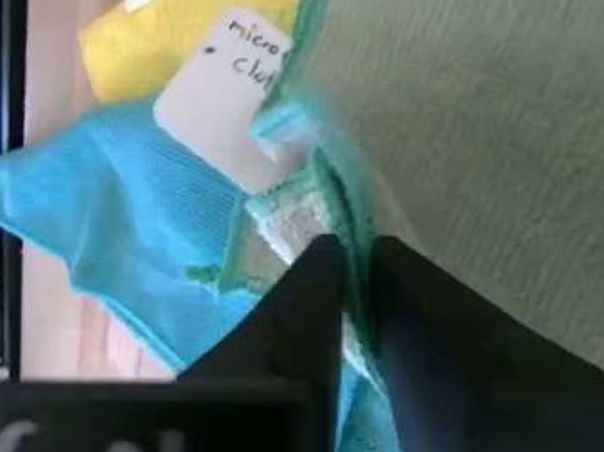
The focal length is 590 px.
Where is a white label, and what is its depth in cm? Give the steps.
Pixel: (209, 102)
Edges: (205, 162), (285, 56)
Span in pixels = sqrt((285 - 205)^2 + (162 - 56)^2) = 133 px
Physical span ≈ 3.5 cm
Distance from the camera = focal length * physical span / span in pixels = 590 * 3.5 / 133 = 15.5 cm
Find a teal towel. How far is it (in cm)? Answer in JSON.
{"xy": [106, 195], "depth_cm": 22.8}
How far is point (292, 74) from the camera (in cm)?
15.0
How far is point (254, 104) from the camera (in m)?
0.15
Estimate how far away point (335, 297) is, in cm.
8.4
